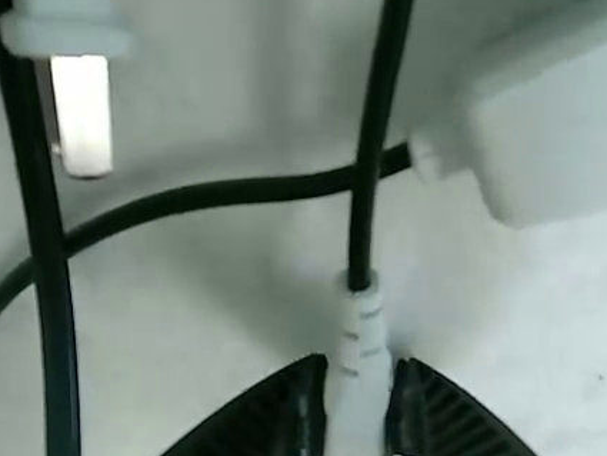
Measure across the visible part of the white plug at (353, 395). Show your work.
Actual size ~ 1.1 cm
Opposite edges: (325, 392), (389, 400)
Size in pixels = sqrt((389 - 325)**2 + (400 - 392)**2) = 64 px
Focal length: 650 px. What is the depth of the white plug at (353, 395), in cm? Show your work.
Depth = focal length * actual size / size in pixels = 650 * 1.1 / 64 = 11.2 cm
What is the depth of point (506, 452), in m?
0.099
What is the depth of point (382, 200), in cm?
10.9
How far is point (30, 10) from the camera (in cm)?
7.7
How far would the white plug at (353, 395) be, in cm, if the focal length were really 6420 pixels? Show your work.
Depth = focal length * actual size / size in pixels = 6420 * 1.1 / 64 = 110.3 cm
